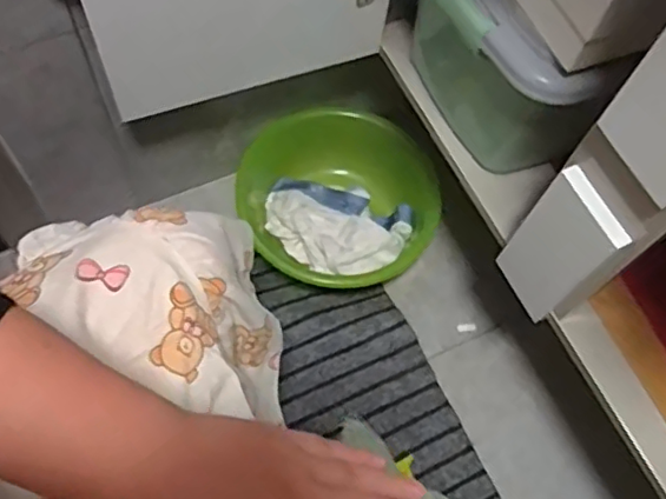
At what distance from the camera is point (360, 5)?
2.493 ft

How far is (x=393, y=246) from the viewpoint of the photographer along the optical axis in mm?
973

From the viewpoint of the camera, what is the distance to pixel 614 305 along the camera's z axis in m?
0.70

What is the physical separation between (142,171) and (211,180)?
127 mm

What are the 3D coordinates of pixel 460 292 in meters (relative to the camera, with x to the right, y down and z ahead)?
(0.187, 0.063, 1.008)

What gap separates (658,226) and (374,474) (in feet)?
0.98

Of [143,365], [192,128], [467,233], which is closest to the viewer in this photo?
[143,365]

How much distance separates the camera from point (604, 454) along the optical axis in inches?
36.31

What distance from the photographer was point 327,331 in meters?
0.96

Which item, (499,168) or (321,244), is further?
(321,244)

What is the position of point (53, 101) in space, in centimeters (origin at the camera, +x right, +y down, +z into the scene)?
(-31.8, -16.8, 77.5)

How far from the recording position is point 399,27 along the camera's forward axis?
83.4cm

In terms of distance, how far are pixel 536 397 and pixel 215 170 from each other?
22.40 inches

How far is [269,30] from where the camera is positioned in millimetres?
739

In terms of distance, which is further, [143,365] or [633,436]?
[633,436]

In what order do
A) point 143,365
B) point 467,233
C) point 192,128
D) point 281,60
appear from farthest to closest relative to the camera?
point 467,233 → point 192,128 → point 281,60 → point 143,365

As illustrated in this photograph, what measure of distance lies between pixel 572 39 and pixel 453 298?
516 millimetres

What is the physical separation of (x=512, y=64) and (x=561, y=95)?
0.05 m

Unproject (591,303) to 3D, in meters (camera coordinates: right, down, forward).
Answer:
(0.267, 0.055, 0.709)

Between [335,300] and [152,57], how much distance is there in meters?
0.43

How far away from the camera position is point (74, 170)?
874 millimetres

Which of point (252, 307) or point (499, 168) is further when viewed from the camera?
point (499, 168)

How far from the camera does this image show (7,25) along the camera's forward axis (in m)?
0.66
